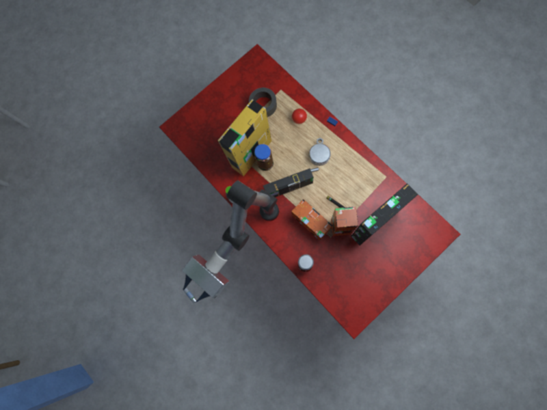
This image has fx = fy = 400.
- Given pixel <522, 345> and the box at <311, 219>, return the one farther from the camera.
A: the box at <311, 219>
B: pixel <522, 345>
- B
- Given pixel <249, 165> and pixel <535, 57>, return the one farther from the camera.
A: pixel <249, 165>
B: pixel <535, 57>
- B
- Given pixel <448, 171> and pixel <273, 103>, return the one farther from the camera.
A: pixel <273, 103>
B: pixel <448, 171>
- B
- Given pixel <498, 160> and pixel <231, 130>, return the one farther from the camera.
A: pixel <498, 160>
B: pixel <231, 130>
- A
